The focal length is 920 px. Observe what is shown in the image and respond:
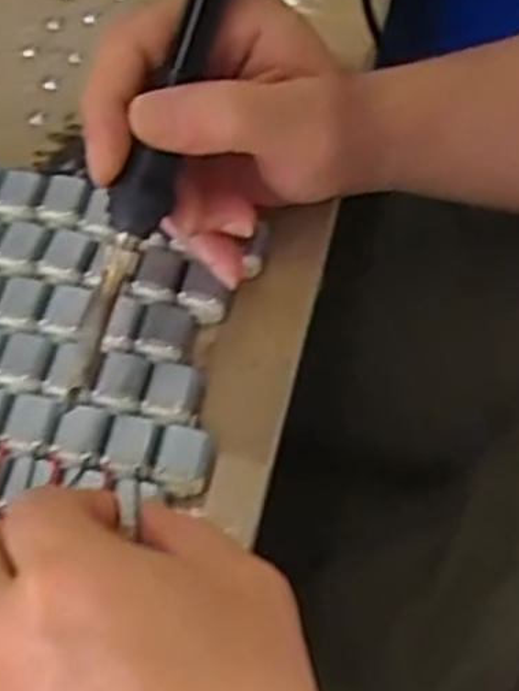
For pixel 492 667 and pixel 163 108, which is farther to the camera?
pixel 492 667

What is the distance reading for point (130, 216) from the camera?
0.310m

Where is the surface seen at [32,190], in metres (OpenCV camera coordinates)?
(-0.096, -0.065, 0.391)

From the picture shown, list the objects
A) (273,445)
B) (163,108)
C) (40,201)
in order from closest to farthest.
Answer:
(163,108) < (273,445) < (40,201)

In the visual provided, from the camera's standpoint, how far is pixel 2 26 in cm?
45.7

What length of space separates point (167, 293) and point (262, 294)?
0.134ft

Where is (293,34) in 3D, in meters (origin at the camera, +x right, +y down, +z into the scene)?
(0.012, -0.108, 0.322)

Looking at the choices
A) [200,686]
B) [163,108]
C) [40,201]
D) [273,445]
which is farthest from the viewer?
[40,201]

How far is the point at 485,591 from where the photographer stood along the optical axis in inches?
16.36

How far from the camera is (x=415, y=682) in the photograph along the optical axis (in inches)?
16.32

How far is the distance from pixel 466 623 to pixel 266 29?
10.58 inches

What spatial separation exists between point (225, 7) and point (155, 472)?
0.536ft

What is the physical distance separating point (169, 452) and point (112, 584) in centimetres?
11.5

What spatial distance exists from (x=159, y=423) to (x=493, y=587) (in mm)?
179

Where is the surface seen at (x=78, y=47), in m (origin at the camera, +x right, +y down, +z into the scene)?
(-0.088, -0.145, 0.454)

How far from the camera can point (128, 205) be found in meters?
0.309

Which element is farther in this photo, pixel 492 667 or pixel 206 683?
pixel 492 667

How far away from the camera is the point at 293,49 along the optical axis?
0.321 m

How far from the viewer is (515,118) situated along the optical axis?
1.249 feet

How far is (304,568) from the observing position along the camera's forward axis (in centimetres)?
44.7

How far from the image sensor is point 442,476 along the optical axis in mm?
475

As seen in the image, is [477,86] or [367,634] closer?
[477,86]

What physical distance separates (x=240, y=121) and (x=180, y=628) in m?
0.158
